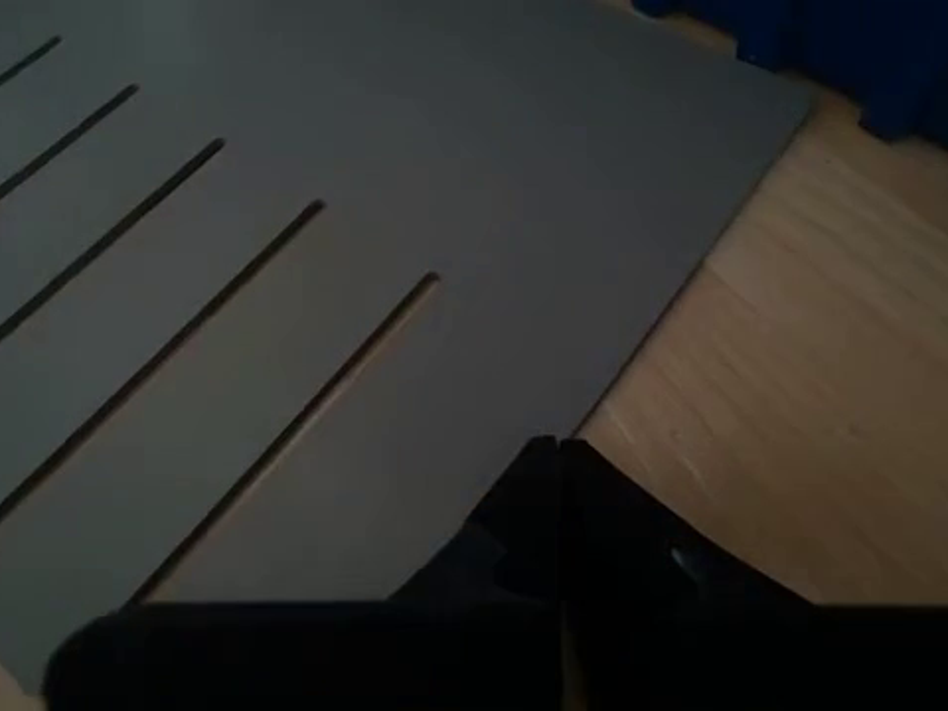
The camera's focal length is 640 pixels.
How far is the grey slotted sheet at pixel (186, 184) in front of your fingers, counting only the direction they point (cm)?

6.1 cm

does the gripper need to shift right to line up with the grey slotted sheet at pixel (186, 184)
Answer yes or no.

no

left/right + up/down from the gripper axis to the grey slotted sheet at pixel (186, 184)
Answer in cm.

left 8.5 cm, up 4.1 cm

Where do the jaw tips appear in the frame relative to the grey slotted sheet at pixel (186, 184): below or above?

below

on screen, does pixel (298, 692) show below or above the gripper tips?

below

